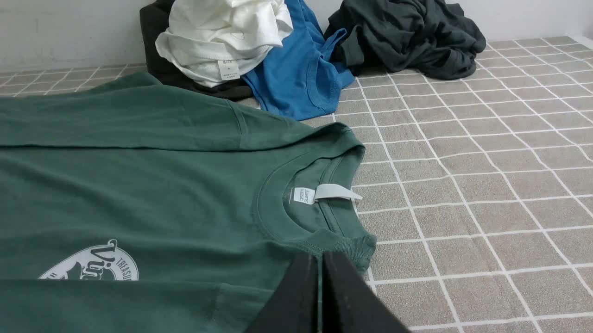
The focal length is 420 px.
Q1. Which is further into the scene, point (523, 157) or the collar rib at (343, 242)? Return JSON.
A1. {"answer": "point (523, 157)"}

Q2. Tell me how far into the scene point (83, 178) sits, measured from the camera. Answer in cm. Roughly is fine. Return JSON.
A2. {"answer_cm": 43}

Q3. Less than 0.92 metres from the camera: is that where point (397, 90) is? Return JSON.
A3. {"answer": true}

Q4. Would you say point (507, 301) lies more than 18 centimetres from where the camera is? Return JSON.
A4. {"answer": true}

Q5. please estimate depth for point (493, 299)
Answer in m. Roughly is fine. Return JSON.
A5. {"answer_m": 0.29}

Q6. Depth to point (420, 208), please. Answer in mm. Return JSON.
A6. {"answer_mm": 369}

